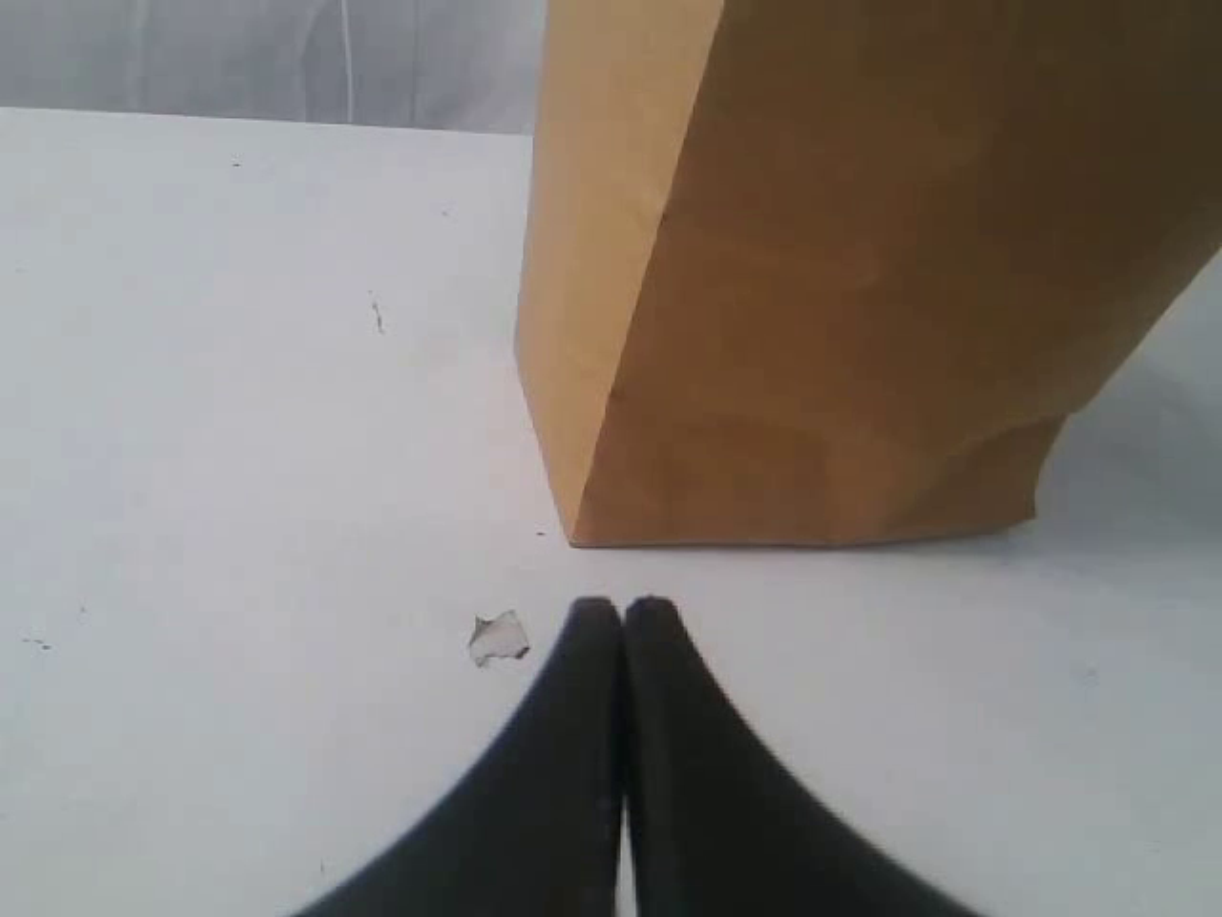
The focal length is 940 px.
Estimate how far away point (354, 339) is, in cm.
44.4
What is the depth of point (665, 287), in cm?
27.5
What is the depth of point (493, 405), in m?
0.42
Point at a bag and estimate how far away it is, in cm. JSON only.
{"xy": [862, 287], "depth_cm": 27.7}
